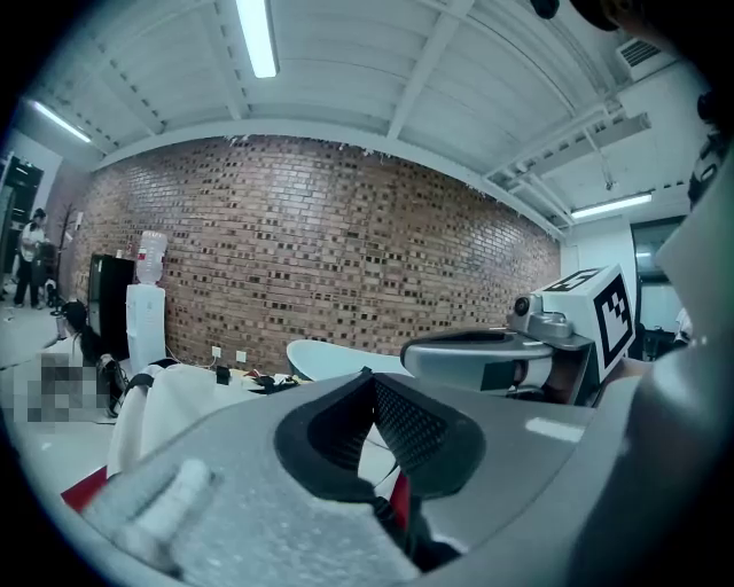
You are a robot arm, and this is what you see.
From the look of it, the spot at (273,279) is 127 centimeters from the camera.
The picture puts the spot at (446,212) at a depth of 160 centimeters.
Comparing the spot at (485,299) and the spot at (506,390), the more distant object is the spot at (485,299).
Relative to the camera, the spot at (283,289) sits at a depth of 129 centimeters.
For the spot at (354,264) versus the spot at (412,351), closer to the camera is the spot at (412,351).
The estimated distance from the spot at (354,264) to the spot at (283,289) is 61 centimeters.
